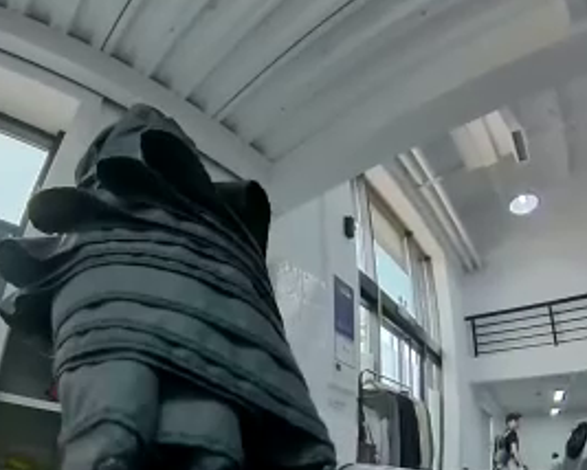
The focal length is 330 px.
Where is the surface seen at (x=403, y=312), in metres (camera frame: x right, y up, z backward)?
(1.430, -0.923, -4.337)

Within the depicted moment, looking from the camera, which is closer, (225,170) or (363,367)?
(225,170)

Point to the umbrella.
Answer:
(163, 337)

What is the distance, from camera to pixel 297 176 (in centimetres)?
217.0

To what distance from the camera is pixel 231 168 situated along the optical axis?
2059mm

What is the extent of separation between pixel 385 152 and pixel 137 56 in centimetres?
139.8

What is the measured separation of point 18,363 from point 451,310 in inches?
236.58

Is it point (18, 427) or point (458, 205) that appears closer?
point (18, 427)

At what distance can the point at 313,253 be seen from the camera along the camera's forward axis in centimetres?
252.8

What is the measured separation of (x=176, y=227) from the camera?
0.102 m

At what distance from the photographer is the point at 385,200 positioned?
5.427 metres

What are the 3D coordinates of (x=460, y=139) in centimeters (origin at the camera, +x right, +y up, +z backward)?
(228.3, 137.6, -484.6)

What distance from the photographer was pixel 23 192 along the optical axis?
53.98 inches

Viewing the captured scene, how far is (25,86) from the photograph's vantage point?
134.2 cm

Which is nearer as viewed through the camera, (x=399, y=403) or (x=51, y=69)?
(x=51, y=69)

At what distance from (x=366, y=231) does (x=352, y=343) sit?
1.906 metres

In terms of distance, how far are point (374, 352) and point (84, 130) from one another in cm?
314.1

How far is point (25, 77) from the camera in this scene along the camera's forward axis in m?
1.308
